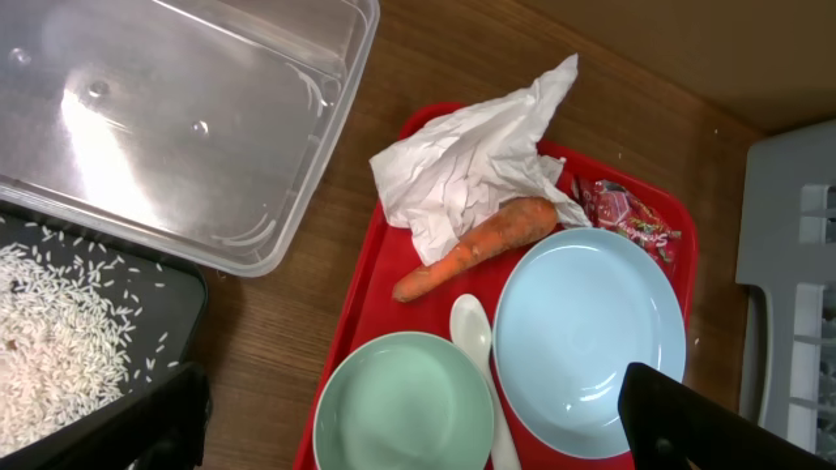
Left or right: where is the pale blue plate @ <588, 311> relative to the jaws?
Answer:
Right!
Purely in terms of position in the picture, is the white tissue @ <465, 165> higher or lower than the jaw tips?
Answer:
In the picture, the white tissue @ <465, 165> appears higher than the jaw tips.
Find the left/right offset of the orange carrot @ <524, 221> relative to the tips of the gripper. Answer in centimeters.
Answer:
Close to 8.1 cm to the right.
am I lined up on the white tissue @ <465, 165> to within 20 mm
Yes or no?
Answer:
No
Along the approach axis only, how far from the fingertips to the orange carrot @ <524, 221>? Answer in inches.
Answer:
Approximately 9.0 in.
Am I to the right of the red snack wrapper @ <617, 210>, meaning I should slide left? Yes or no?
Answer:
No
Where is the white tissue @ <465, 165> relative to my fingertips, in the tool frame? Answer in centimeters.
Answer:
In the end effector's own frame, reaching the white tissue @ <465, 165> takes a move of 3.7 cm to the right, 2.4 cm down and 25.1 cm forward.
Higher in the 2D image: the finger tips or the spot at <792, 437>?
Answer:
In the 2D image, the finger tips appear higher than the spot at <792, 437>.
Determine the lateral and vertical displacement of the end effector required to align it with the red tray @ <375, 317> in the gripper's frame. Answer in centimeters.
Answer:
The in-plane displacement from the gripper axis to the red tray @ <375, 317> amounts to 3.2 cm to the left and 12.5 cm down.
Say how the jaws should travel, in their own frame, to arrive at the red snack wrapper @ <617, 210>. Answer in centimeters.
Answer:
The gripper should go 18.1 cm to the right, 7.7 cm down and 28.6 cm forward.
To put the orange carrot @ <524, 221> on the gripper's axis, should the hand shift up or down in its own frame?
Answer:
In the gripper's own frame, pointing straight at the orange carrot @ <524, 221> requires the gripper to move down.
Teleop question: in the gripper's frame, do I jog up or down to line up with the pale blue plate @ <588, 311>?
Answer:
To aim directly at the pale blue plate @ <588, 311>, the end effector must shift, in its own frame, down.
